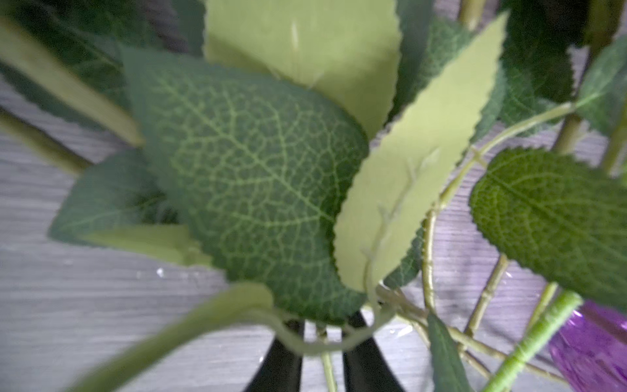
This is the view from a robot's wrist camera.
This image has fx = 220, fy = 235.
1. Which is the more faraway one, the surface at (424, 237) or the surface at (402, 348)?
The surface at (402, 348) is deeper.
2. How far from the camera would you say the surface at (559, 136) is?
About 7.2 cm from the camera.
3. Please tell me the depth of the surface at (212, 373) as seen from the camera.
Looks like 9.7 cm.
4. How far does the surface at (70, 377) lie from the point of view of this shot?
8.5 cm or so.
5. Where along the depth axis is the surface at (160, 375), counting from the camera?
Roughly 9.2 cm.
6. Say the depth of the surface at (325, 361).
The camera is 10.6 cm from the surface at (325, 361).
